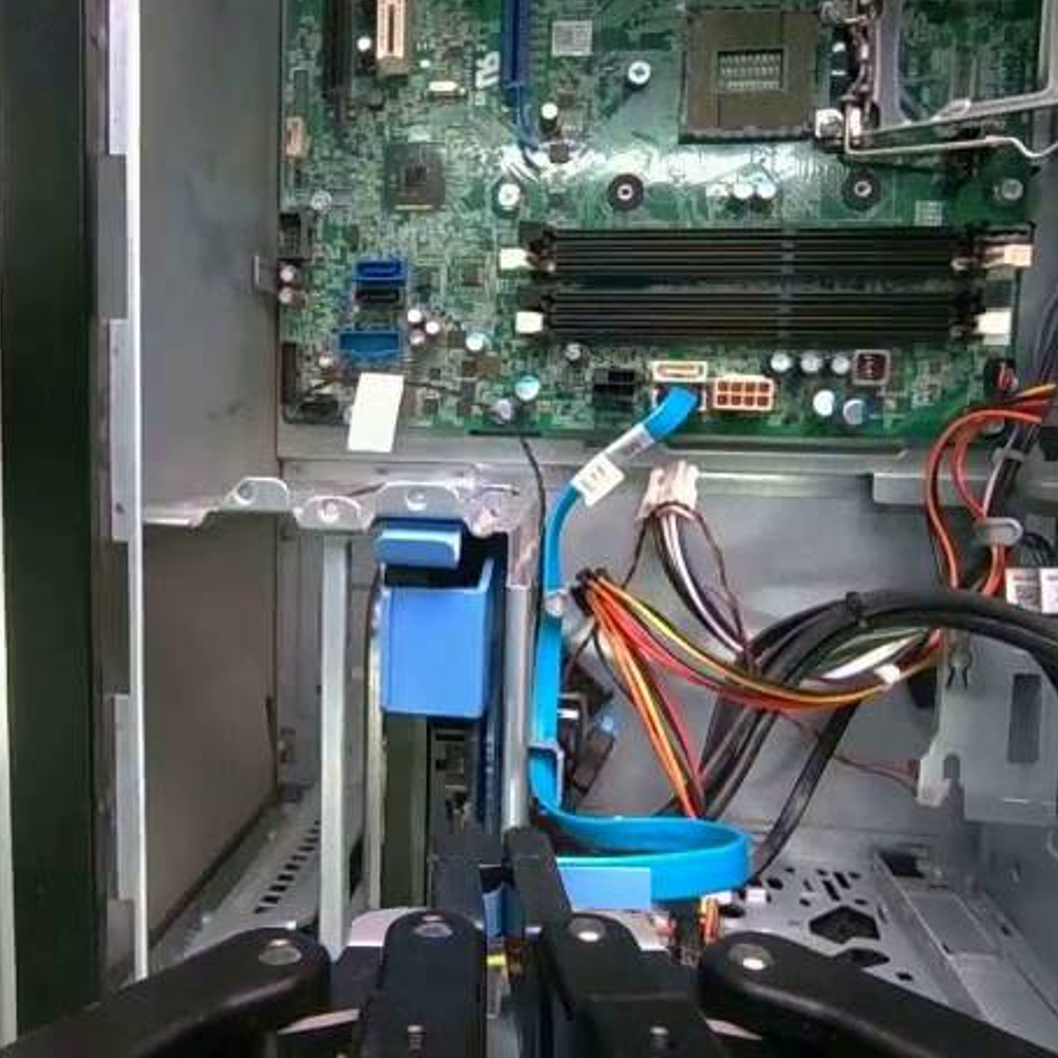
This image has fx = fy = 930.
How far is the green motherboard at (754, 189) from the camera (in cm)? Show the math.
Physical size ≈ 24.2 cm
Edge pixels: (283, 189), (1028, 189)
Size in the image = 1028 − 283 = 745 px
Depth = focal length × physical size / size in the image = 930 × 24.2 / 745 = 30.2 cm
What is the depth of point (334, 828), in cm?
19.8
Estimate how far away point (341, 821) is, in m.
0.198
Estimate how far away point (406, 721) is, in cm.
19.4
